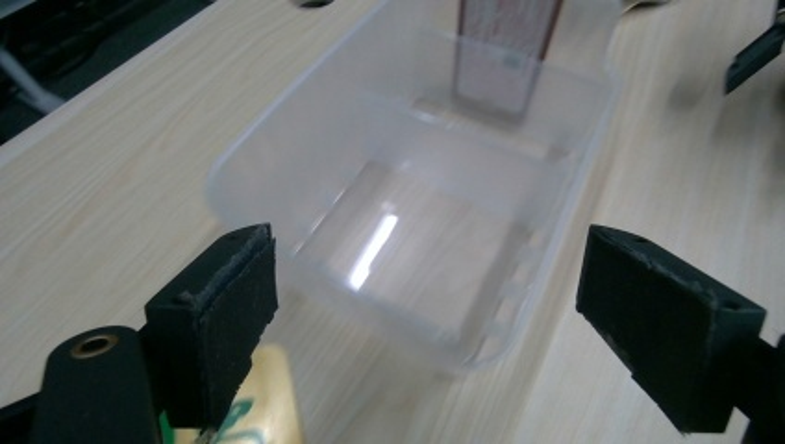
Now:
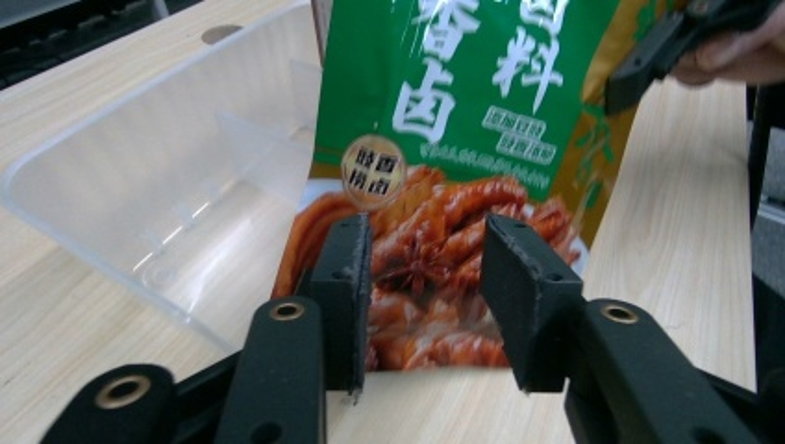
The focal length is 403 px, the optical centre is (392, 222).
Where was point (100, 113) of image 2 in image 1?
[268, 106]
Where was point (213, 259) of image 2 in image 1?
[361, 247]
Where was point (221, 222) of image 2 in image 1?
[360, 207]
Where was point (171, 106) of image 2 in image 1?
[322, 91]
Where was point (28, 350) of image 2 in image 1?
hidden
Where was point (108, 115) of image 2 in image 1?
[275, 108]
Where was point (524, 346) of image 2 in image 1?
on the gripper
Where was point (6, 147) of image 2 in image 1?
[130, 133]
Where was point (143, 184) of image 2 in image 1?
[296, 174]
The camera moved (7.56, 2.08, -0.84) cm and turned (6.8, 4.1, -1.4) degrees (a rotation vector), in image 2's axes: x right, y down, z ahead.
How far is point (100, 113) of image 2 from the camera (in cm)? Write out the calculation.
In image 1: (268, 106)
Lens distortion: small
Corrected for the turn = (268, 106) rotated by (-6.8, -4.1, 1.4) degrees = (242, 151)
Shift in x = 242 - 100 = 142 px
Pixels from centre = 242 - 392 = -150 px
Depth = (focal length * move right - pixels from centre * move ahead) / shift = (403 * 7.56 - (-150) * (-0.84)) / 142 = (3046.68 - 126) / 142 = 2920.68 / 142 = 20.6 cm
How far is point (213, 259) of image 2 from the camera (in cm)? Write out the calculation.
In image 1: (361, 247)
Lens distortion: small
Corrected for the turn = (361, 247) rotated by (-6.8, -4.1, 1.4) degrees = (330, 295)
Shift in x = 330 - 213 = 117 px
Pixels from centre = 330 - 392 = -62 px
Depth = (focal length * move right - pixels from centre * move ahead) / shift = (403 * 7.56 - (-62) * (-0.84)) / 117 = (3046.68 - 52.08) / 117 = 2994.6 / 117 = 25.6 cm
